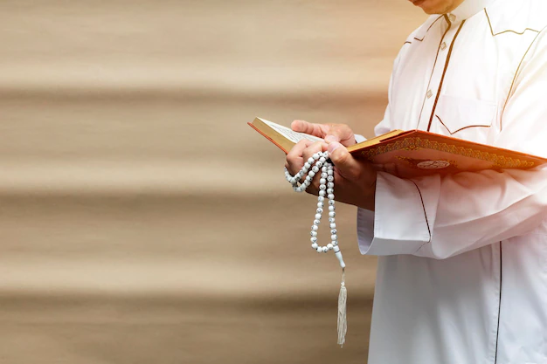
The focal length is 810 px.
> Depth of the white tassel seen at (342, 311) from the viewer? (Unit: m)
1.17
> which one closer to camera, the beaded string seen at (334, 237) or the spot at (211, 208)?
beaded string seen at (334, 237)
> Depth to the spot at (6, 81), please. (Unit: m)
1.61
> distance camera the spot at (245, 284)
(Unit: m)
1.61
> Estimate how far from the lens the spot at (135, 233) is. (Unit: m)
1.62
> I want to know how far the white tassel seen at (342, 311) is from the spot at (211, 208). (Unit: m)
0.51
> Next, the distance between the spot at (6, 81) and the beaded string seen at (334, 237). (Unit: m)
0.84
